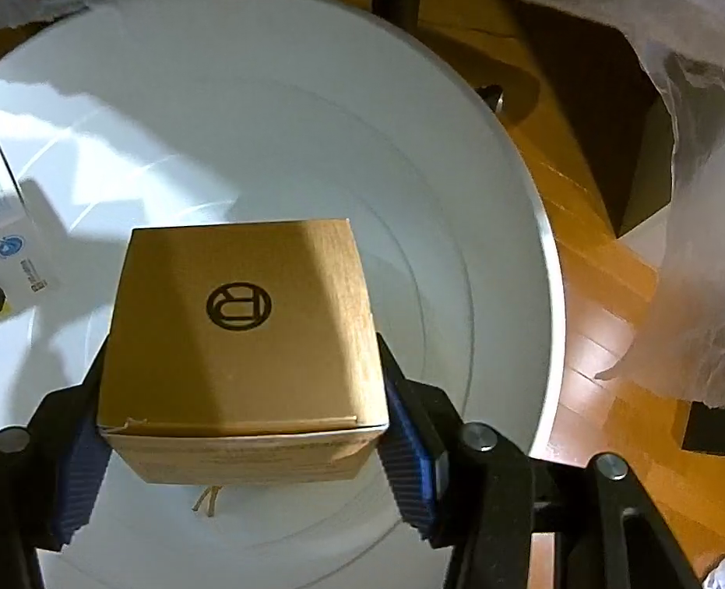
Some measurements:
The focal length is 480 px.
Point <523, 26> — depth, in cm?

roughly 106.2 cm

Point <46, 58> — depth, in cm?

roughly 15.6 cm

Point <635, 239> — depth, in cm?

roughly 95.9 cm

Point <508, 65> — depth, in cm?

roughly 104.2 cm

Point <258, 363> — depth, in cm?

roughly 9.4 cm

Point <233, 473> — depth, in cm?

roughly 10.6 cm

